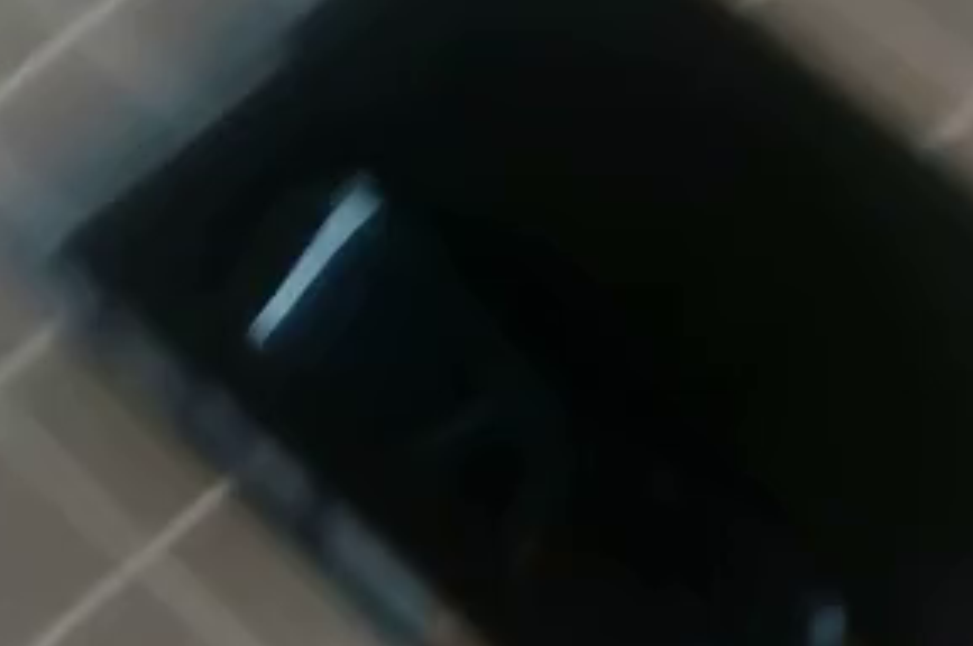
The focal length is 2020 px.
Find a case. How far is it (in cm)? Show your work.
Location: (648, 361)
Opposite edges: (347, 593), (844, 86)
Span in pixels = √((844 − 347)² + (593 − 86)²) = 710 px
Actual span ≈ 13.1 cm
Distance = focal length × actual span / span in pixels = 2020 × 13.1 / 710 = 37.3 cm
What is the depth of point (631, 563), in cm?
34.7
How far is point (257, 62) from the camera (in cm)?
41.5
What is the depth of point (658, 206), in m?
0.37
